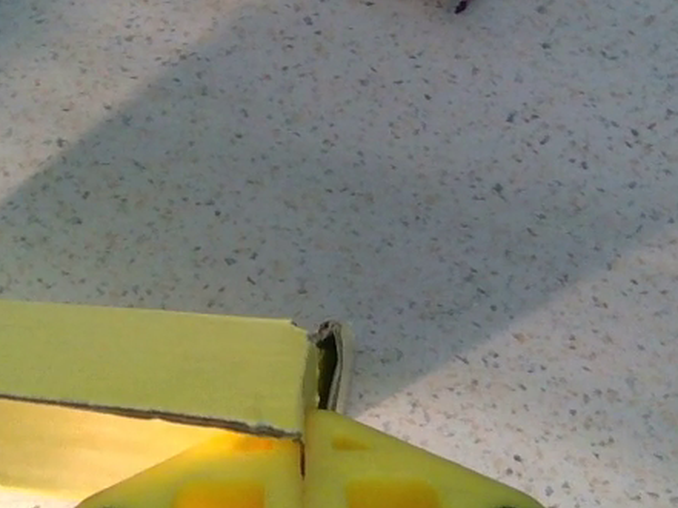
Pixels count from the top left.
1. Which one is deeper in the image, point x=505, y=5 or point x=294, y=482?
point x=505, y=5
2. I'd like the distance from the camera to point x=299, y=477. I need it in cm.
7.1 cm
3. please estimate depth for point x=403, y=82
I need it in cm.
25.5 cm
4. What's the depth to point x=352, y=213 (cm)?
24.4 cm
